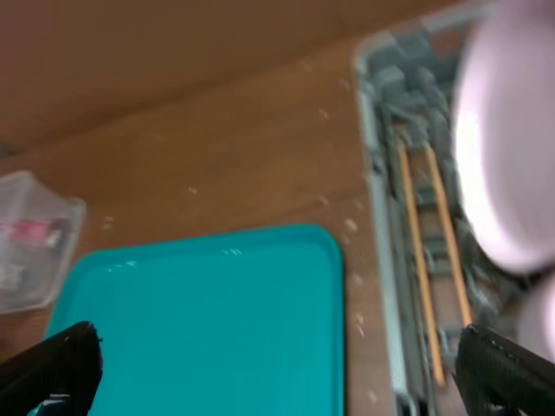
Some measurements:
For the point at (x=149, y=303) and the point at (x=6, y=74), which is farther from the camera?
The point at (x=6, y=74) is the farther one.

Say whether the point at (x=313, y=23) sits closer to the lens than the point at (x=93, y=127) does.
yes

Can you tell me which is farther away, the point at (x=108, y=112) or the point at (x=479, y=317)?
That would be the point at (x=108, y=112).

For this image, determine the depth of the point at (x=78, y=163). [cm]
It's 73.1 centimeters away.

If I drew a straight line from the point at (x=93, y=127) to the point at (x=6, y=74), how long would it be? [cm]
Roughly 16.8 centimeters in a straight line.

